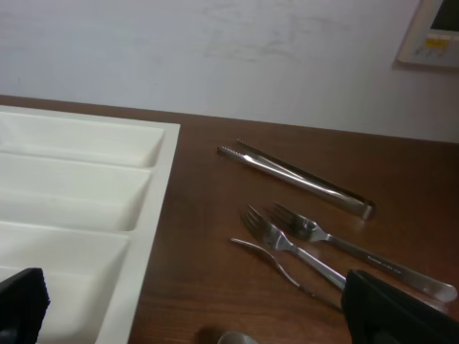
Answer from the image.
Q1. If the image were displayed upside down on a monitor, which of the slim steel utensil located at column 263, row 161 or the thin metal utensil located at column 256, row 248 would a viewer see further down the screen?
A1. the slim steel utensil

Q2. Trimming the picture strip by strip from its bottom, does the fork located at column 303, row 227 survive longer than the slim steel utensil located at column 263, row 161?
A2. no

